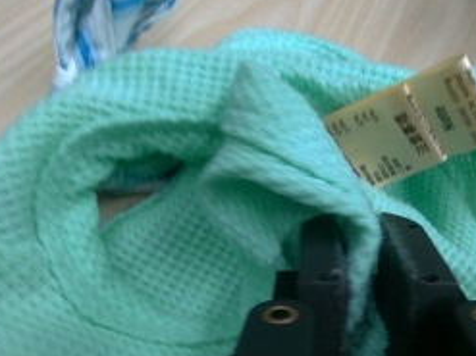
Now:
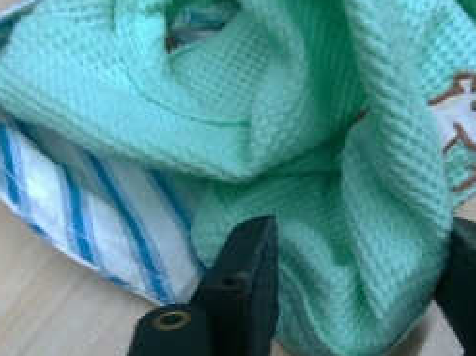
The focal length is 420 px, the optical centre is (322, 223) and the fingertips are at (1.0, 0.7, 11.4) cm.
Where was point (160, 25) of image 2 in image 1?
[93, 209]
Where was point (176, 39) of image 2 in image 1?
[110, 196]
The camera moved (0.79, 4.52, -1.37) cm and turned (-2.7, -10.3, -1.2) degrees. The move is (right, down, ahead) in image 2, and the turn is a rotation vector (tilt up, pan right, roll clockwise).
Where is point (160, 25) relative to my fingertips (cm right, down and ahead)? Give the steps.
In image 1: (93, 209)
Lens distortion: small
Without the rotation = (93, 209) rotated by (2.7, 10.3, 1.2) degrees = (183, 187)
Disparity in y = 187 - 25 = 162 px
Pixels from centre = 187 - 223 = -36 px
Depth = (focal length * move down - pixels from centre * move ahead) / disparity = (420 * 4.52 - (-36) * (-1.37)) / 162 = (1898.4 - 49.32) / 162 = 1849.08 / 162 = 11.4 cm
Right of the camera = (x - centre x) * depth / focal length = (160 - 322) * 11.4 / 420 = -4.4 cm
Down from the camera = (y - centre y) * depth / focal length = (25 - 223) * 11.4 / 420 = -5.4 cm
From the fingertips = (right, down, depth) - fingertips = (-4.4, -5.4, 11.4) - (1.0, 0.7, 11.4) = (-5.4, -6.1, 0.0) cm
Between the fingers? no
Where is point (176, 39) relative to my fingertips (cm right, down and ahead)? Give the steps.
In image 1: (110, 196)
Lens distortion: small
Without the rotation = (110, 196) rotated by (2.7, 10.3, 1.2) degrees = (198, 175)
Disparity in y = 175 - 39 = 136 px
Pixels from centre = 175 - 223 = -48 px
Depth = (focal length * move down - pixels from centre * move ahead) / disparity = (420 * 4.52 - (-48) * (-1.37)) / 136 = (1898.4 - 65.76) / 136 = 1832.64 / 136 = 13.5 cm
Right of the camera = (x - centre x) * depth / focal length = (176 - 322) * 13.5 / 420 = -4.7 cm
Down from the camera = (y - centre y) * depth / focal length = (39 - 223) * 13.5 / 420 = -5.9 cm
From the fingertips = (right, down, depth) - fingertips = (-4.7, -5.9, 13.5) - (1.0, 0.7, 11.4) = (-5.7, -6.6, 2.1) cm
Between the fingers? no
